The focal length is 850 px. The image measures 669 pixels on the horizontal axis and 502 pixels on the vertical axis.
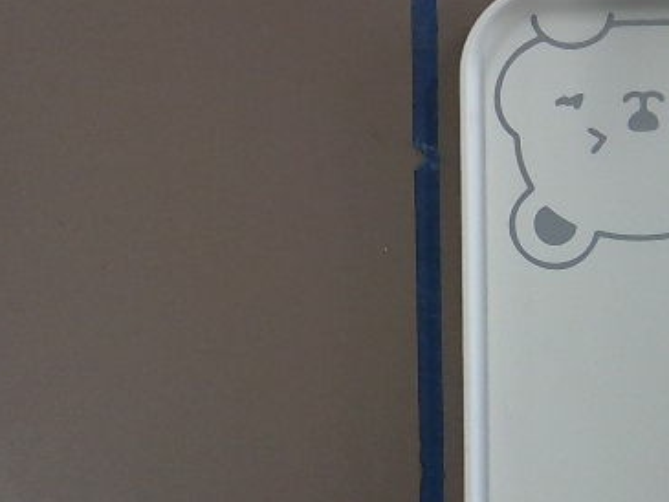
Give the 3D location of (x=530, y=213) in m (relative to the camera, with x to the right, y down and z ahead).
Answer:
(0.077, -0.015, 0.337)

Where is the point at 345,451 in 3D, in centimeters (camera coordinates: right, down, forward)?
(0.4, 8.1, 35.2)

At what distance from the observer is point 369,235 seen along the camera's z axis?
0.341 meters

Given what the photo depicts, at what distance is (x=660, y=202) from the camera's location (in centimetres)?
33.6

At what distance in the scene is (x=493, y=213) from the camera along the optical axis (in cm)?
33.7

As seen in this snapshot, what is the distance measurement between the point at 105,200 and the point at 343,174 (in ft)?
0.317

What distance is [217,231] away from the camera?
34.2 centimetres

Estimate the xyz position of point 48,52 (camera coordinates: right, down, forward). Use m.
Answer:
(-0.114, -0.079, 0.333)

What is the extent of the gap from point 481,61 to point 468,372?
0.400ft

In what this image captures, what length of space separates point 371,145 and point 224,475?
148mm

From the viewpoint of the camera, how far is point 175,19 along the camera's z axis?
0.331 metres

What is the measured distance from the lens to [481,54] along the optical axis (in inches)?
12.84

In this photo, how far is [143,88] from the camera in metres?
0.335

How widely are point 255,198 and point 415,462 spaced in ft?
0.410

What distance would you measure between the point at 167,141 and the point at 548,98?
15.1 cm

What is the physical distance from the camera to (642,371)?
34.3 cm

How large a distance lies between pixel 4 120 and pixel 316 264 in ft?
0.454

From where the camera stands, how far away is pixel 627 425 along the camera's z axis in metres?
0.345
